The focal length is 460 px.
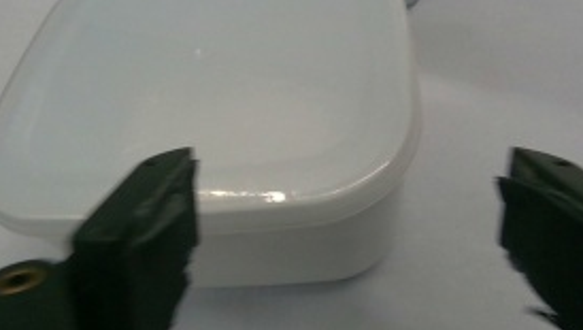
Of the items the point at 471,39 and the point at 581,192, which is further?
the point at 471,39

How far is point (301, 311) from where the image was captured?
0.524ft

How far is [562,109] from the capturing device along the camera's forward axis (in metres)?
0.184

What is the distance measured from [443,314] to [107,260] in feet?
0.390

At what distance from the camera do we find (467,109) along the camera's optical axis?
0.633 feet

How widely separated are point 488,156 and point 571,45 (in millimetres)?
74

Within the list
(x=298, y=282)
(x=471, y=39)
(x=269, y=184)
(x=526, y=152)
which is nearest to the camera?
(x=526, y=152)

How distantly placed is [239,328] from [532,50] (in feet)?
0.569

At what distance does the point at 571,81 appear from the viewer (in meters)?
0.191

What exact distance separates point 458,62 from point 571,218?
0.493ft

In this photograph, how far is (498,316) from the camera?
0.147m

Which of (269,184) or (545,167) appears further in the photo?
(269,184)

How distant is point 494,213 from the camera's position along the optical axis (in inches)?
6.52

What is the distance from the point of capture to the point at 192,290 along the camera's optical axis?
0.171 m

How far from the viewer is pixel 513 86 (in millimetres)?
195

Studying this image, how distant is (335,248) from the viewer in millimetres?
157

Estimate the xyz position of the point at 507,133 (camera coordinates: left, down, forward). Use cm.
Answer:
(-8.7, -1.3, 18.3)

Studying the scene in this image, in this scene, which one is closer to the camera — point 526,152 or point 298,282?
point 526,152

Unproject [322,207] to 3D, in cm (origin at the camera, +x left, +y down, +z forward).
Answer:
(-0.8, 1.0, 11.5)

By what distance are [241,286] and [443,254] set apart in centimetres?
7.2

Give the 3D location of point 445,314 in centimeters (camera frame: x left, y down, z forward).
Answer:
(-5.0, 4.9, 15.0)

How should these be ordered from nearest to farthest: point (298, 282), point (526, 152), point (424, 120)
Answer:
point (526, 152)
point (298, 282)
point (424, 120)
